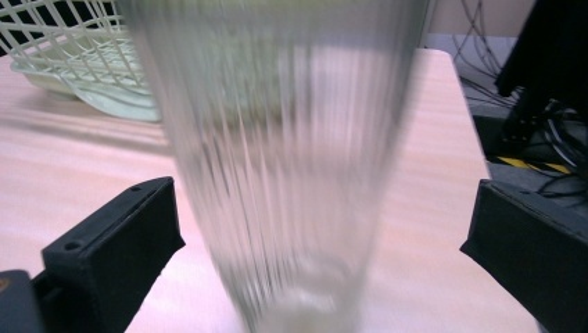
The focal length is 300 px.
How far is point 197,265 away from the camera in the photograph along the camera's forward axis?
216 mm

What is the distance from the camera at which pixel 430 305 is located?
18.6 centimetres

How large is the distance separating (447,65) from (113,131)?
461 millimetres

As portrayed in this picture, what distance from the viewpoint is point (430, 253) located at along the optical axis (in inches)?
8.39

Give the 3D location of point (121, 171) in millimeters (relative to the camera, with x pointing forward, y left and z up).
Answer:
(300, 172, -5)

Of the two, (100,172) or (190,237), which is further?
(100,172)

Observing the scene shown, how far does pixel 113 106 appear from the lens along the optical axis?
1.280 feet

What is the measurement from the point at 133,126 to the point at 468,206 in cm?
36.3

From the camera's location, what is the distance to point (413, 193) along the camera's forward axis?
260 mm

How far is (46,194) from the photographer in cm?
27.9

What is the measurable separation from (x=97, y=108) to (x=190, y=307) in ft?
1.039

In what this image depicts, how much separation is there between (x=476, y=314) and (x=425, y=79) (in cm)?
32.3

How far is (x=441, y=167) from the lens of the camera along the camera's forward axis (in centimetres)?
28.3

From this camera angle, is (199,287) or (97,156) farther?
(97,156)

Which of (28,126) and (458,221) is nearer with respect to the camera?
(458,221)

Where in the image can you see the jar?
(278,160)

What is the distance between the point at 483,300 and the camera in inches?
7.36

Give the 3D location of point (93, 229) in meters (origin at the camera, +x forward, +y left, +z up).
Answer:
(0.062, 0.041, -0.013)
